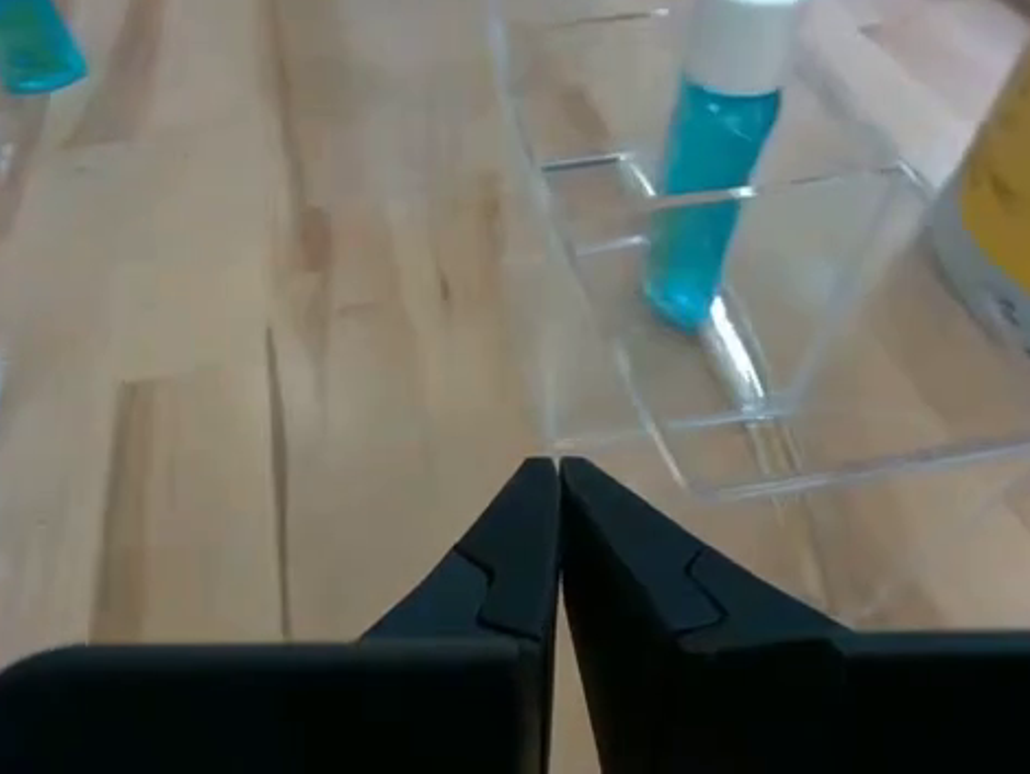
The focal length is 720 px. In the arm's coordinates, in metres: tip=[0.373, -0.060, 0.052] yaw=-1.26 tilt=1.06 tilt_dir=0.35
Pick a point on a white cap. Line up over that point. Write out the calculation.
White cap: pixel (741, 31)
Where the gripper would land: (572, 644)
Error right in the picture ≈ 0.039 m
Error up in the picture ≈ 0.085 m
Picture right, in the arm's axes = (cos(yaw), sin(yaw)) = (cos(-1.26), sin(-1.26)) = (0.306, -0.952)
Picture up, in the arm's axes = (-sin(yaw), cos(yaw)) = (0.952, 0.306)
Move = error right · picture right + error up · picture up = 0.039 · (0.306, -0.952) + 0.085 · (0.952, 0.306) = (0.093, -0.011) m
New position = tip + move = (0.373, -0.060) + (0.093, -0.011) = (0.466, -0.071) m
Distance to move = √(0.093² + (-0.011)²) = 0.094 m
Already lined up (within 0.02 m)? 0.094 ≥ 0.02, so no
